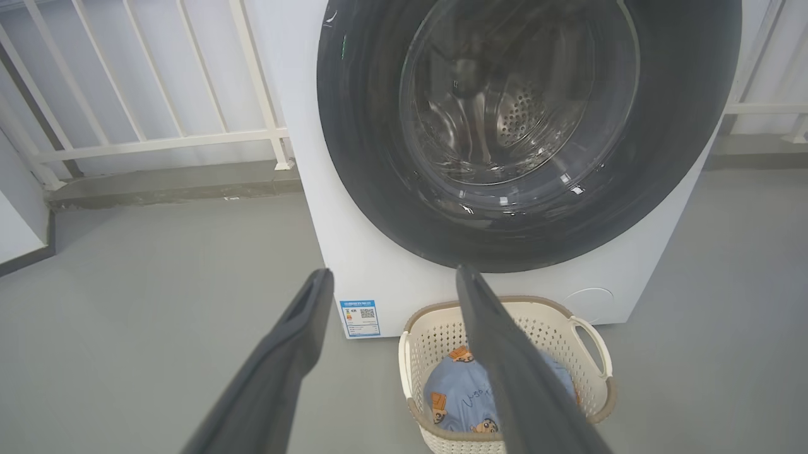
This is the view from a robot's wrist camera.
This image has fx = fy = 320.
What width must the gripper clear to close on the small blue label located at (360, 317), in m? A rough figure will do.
~0.07 metres
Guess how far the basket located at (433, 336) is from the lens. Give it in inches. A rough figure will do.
~23 inches
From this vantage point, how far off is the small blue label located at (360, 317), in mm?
~613 millimetres
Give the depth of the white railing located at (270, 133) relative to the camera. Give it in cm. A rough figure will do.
~117 centimetres
